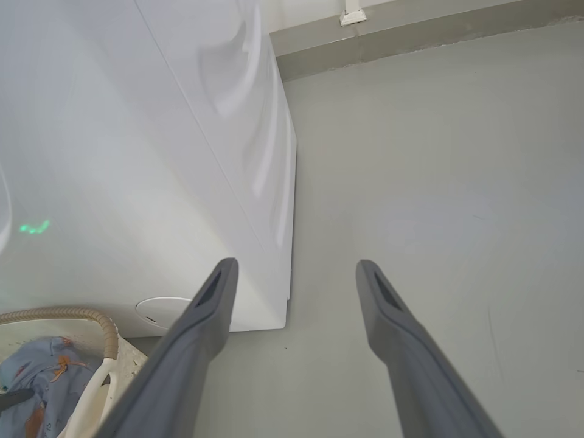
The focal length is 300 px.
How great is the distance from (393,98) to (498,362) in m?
0.560

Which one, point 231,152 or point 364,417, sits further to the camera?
point 364,417

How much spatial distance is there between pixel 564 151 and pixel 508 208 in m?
0.154

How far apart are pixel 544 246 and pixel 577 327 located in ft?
0.339

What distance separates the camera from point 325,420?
1.020 feet

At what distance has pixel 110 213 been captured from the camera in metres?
0.207

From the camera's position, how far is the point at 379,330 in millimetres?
84

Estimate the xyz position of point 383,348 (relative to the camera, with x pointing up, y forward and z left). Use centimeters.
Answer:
(-3.5, 8.3, -2.5)

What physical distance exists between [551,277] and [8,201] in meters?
0.524

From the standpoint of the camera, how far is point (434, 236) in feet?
1.382

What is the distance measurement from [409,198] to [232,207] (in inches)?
12.76

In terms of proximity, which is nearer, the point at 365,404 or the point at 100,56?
the point at 100,56

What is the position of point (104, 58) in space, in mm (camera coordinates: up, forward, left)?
(73, 132, 85)

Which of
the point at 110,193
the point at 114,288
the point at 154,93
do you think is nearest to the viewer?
the point at 154,93

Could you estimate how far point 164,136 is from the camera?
170 millimetres

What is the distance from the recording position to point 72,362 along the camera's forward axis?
36.0 cm

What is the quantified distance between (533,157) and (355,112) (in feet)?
1.136

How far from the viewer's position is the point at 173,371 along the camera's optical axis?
0.206ft

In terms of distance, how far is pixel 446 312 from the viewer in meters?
0.351

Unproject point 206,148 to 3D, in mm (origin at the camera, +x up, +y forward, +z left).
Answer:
(51, 218, 62)

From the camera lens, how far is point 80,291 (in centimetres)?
30.3

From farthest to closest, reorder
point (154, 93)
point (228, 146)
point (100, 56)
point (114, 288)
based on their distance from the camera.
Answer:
point (114, 288) > point (228, 146) > point (154, 93) > point (100, 56)
